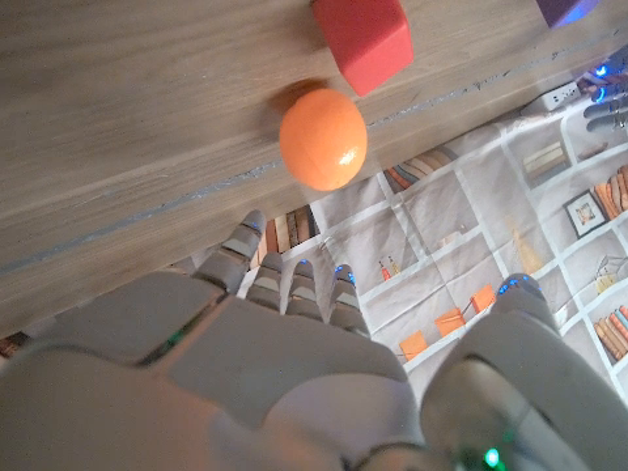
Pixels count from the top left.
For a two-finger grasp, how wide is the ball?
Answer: 7.1 cm.
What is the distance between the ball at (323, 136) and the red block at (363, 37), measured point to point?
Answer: 7.3 cm.
